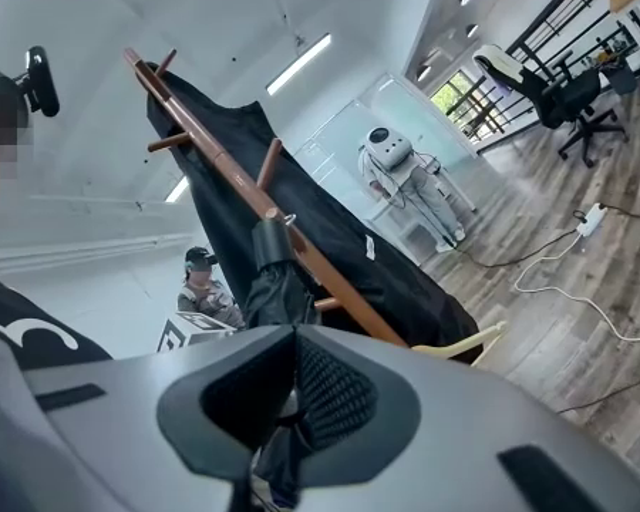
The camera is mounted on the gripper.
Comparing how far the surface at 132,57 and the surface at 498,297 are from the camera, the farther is the surface at 498,297.
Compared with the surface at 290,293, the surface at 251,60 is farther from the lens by 237 centimeters.
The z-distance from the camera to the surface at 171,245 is 395 centimeters.
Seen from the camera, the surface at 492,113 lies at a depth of 288 centimeters.
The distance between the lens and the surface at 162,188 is 360 centimeters.
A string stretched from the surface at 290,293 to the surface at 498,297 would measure 164 centimeters.
